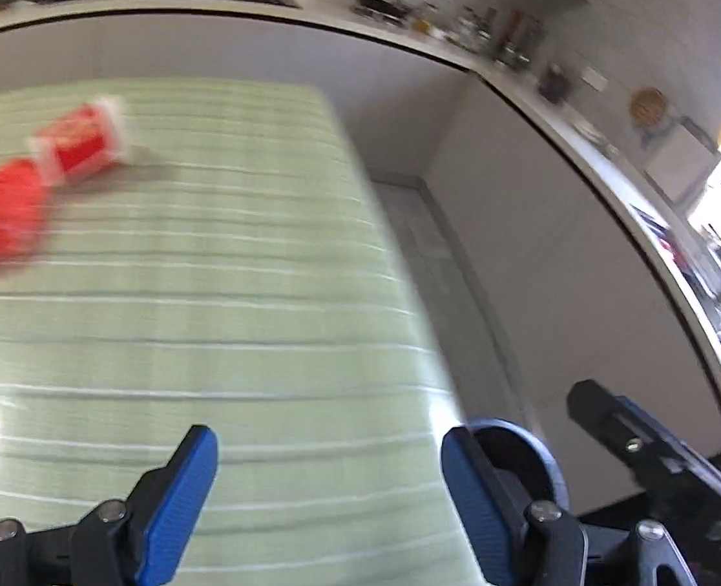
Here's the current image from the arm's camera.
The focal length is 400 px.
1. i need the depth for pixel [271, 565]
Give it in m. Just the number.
0.157
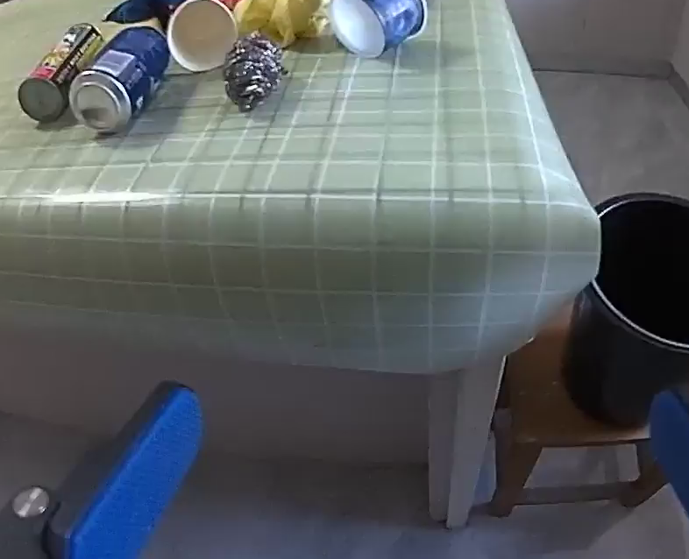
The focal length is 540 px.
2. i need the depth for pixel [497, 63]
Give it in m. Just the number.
0.427
